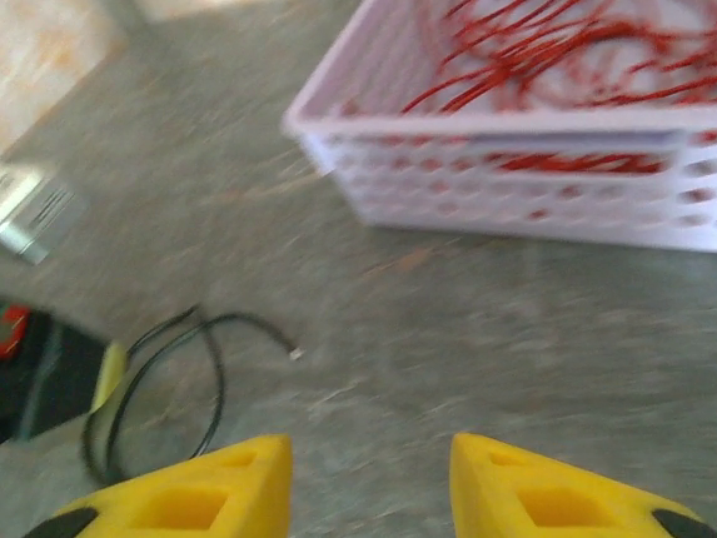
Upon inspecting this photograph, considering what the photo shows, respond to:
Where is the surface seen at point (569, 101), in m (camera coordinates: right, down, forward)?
(0.124, -0.098, 0.283)

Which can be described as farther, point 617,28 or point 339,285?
point 617,28

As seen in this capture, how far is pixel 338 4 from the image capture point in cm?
49.9

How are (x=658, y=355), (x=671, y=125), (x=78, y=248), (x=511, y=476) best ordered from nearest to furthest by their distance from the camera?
(x=511, y=476)
(x=671, y=125)
(x=658, y=355)
(x=78, y=248)

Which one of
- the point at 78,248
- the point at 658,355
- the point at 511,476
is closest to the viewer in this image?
the point at 511,476

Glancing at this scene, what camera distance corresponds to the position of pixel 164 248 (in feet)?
1.149

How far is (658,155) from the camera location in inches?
6.58

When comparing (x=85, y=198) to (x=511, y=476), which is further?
(x=85, y=198)

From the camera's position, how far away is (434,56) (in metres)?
0.339

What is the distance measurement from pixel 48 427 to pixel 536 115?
0.247 meters

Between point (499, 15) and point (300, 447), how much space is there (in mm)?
332

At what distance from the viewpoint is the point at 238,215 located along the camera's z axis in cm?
34.1

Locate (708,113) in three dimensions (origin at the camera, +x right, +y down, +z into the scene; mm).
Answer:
(106, -47, 144)

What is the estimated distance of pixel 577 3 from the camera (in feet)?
1.101

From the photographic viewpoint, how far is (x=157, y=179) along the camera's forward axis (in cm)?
41.3

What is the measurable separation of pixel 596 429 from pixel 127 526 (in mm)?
170

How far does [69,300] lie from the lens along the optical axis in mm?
354

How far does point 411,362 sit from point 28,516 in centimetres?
21.3

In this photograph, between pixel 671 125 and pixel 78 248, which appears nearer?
pixel 671 125

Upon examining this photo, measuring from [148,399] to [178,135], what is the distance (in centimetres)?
26.7

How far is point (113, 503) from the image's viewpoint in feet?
0.216

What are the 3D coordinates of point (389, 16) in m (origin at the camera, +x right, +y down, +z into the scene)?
(0.019, -0.151, 0.292)

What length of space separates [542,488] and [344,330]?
0.600 feet
